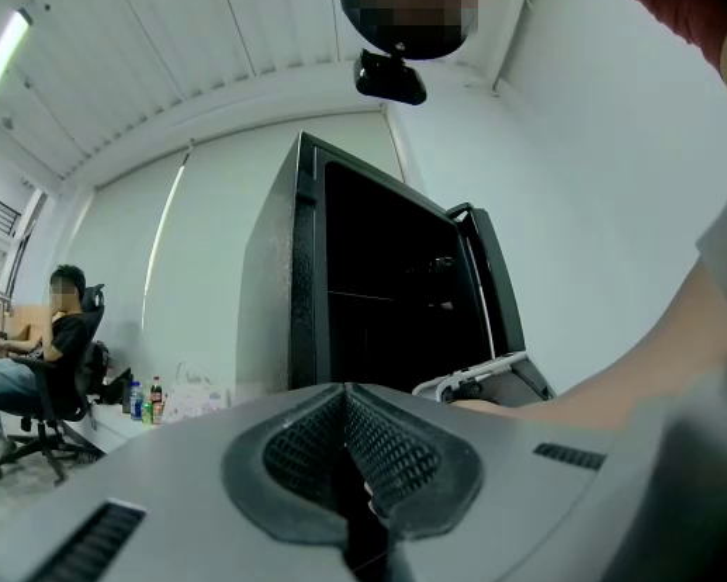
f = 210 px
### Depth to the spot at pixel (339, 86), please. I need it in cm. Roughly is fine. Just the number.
127

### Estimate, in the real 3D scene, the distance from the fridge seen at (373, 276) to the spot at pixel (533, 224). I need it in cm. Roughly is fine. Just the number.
104

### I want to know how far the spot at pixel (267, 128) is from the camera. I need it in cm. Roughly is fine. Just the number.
139

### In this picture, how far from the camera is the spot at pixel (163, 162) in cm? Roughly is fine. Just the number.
139

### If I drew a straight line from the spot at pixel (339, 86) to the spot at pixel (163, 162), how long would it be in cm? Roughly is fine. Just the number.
188

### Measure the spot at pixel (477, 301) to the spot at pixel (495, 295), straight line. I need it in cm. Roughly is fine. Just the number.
4

